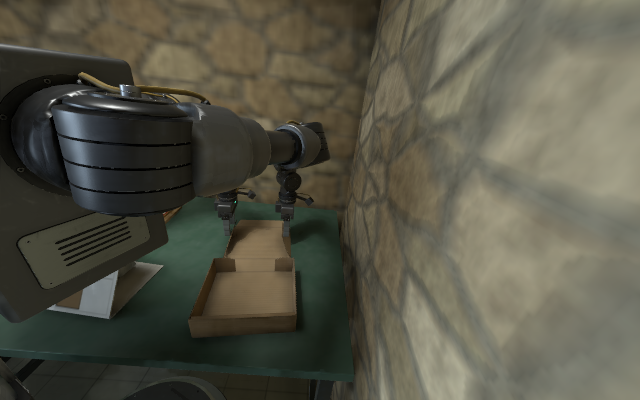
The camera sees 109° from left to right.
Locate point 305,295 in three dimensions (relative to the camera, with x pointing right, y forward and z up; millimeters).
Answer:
(-44, 696, -290)

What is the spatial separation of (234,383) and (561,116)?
4.884 feet

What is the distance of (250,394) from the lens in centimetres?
109.8

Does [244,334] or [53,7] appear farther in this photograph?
[53,7]

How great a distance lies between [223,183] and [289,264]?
1.756ft

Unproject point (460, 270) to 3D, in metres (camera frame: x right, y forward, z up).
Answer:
(0.160, 0.262, -0.080)

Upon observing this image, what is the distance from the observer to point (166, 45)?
0.91m

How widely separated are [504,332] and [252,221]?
94.3 centimetres

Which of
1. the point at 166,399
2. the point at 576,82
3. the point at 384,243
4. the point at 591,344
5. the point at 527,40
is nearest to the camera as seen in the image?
the point at 591,344

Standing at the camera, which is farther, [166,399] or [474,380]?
[166,399]

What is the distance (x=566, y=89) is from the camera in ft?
0.55

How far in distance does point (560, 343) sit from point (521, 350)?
0.113 ft

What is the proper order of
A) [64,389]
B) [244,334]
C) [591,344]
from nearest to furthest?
1. [591,344]
2. [244,334]
3. [64,389]

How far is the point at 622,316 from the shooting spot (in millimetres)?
126

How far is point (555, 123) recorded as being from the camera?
17.3 centimetres

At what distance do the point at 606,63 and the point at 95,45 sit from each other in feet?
4.67

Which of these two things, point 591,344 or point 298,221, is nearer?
point 591,344

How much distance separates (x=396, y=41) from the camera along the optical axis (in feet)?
1.95

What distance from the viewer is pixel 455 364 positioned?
25.4 centimetres

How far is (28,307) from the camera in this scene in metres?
0.25

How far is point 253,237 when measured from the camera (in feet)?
3.01

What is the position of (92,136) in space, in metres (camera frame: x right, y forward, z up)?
(-0.174, 0.176, 0.049)

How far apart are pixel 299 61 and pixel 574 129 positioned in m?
0.96
